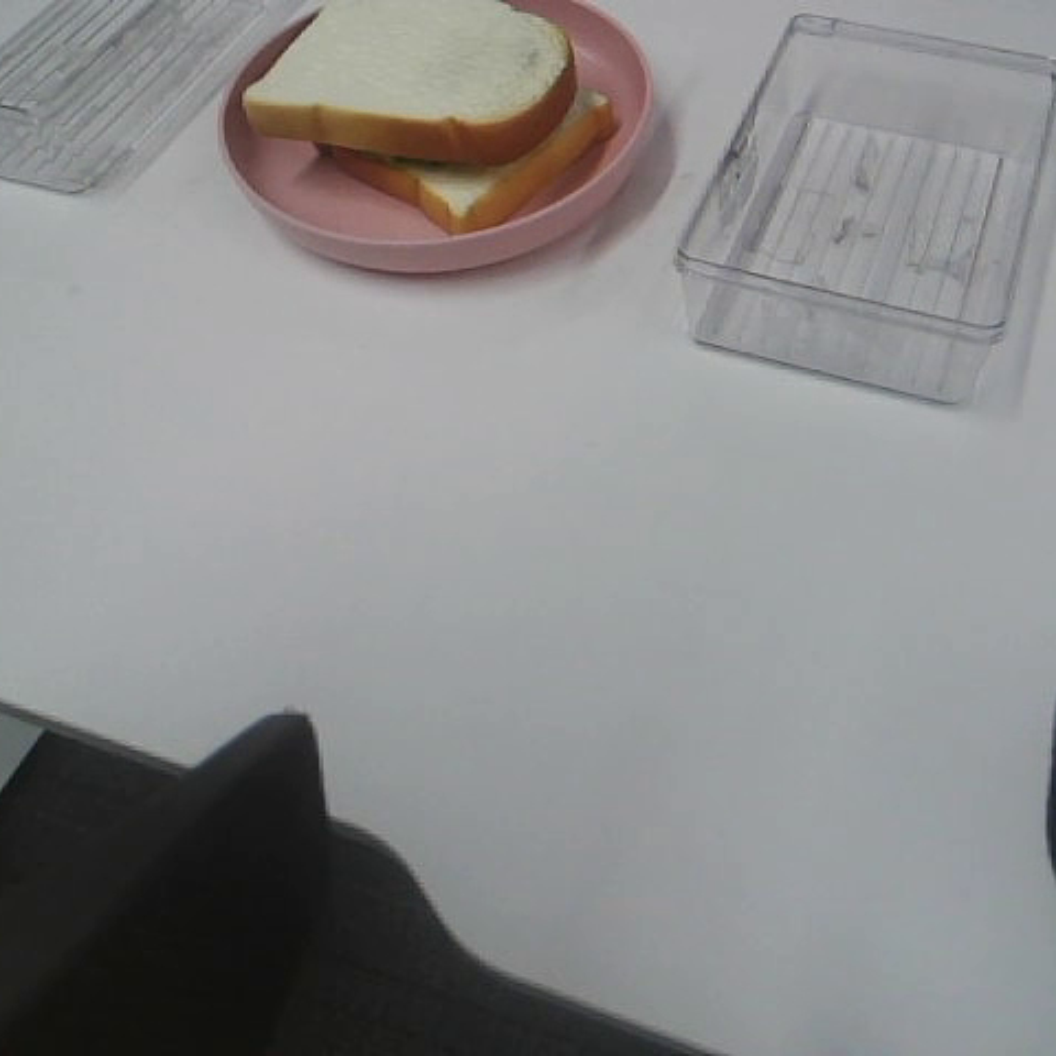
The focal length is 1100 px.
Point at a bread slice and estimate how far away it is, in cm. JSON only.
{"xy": [467, 82], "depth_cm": 49.2}
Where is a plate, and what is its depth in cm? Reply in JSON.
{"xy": [346, 221], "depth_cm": 51.4}
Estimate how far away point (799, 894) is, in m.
0.336
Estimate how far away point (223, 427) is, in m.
0.447
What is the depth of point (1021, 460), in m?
0.436
